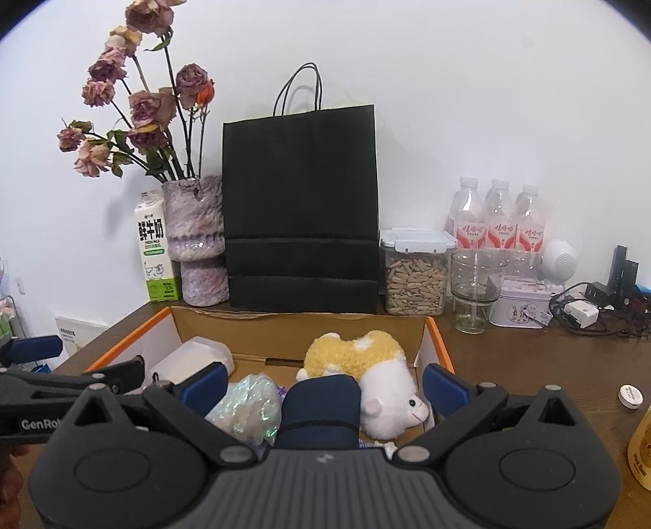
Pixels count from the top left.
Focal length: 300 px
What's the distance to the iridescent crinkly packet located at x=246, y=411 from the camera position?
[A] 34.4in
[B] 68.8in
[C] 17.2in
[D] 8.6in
[D]
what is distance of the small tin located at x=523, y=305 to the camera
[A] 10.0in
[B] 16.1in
[B]
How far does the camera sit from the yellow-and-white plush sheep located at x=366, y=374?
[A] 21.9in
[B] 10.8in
[B]
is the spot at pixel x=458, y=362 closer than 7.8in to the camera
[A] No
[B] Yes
[A]
